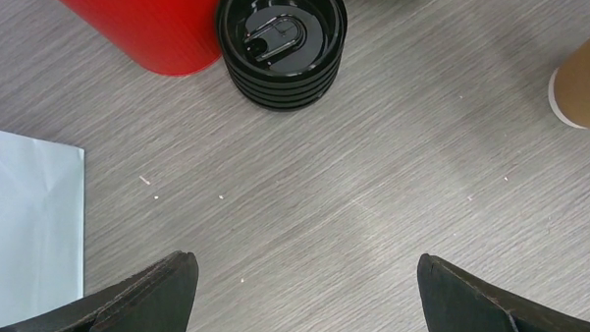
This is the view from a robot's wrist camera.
Input: For the white paper bag near (42, 172), what's the left/right correction for the gripper? (Unit: cm) Count right as positive.
Output: -19.2
Input: Where does the cup near (587, 92) sit laterally compared with the fingertips? (Unit: cm) Count right as positive.
Output: 19.7
Input: How far is the cup near (587, 92) beyond where the jaws currently end, along the gripper axis? (Unit: cm)
Output: 15.4
